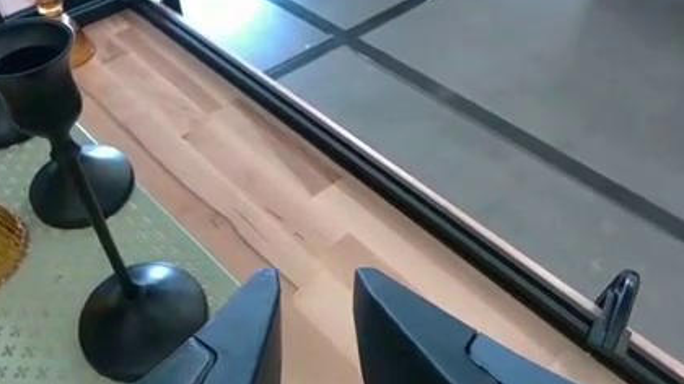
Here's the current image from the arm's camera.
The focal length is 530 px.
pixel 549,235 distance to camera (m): 1.60
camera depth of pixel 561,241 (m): 1.58
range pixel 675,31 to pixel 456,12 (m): 0.85
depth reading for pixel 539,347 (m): 0.42
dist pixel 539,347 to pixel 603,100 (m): 1.82
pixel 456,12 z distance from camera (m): 2.38
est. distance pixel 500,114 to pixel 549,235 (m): 0.53
